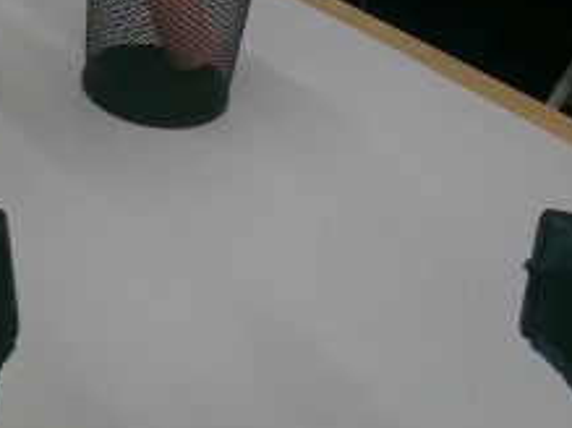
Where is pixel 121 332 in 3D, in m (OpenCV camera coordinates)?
(-0.056, 0.040, 0.188)

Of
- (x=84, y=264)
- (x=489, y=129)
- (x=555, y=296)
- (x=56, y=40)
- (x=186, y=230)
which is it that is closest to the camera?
(x=555, y=296)

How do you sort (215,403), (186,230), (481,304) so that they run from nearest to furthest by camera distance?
1. (215,403)
2. (186,230)
3. (481,304)

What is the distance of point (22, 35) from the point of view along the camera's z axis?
1.027ft

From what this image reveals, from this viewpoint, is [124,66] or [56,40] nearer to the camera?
[124,66]

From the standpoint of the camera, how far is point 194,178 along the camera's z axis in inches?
10.24

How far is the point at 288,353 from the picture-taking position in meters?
0.202

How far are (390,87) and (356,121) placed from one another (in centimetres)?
6.4

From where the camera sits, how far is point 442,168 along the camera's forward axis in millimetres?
331

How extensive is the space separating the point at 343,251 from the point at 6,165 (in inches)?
5.92

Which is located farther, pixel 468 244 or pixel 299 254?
pixel 468 244

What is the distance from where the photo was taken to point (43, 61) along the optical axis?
0.981 feet

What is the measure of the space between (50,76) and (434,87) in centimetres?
26.2

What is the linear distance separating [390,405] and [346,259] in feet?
0.221

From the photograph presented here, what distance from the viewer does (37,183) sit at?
22.7 cm

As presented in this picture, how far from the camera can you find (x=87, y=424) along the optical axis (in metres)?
0.161

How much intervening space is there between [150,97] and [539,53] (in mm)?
1537

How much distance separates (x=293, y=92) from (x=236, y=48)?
2.73 inches

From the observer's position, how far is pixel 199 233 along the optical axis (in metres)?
0.234

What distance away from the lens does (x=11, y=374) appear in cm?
16.5

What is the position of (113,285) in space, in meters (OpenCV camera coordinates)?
(-0.063, 0.026, 0.201)

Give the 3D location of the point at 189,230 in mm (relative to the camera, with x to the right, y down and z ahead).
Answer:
(-41, 7, 234)

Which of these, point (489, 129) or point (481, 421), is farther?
point (489, 129)
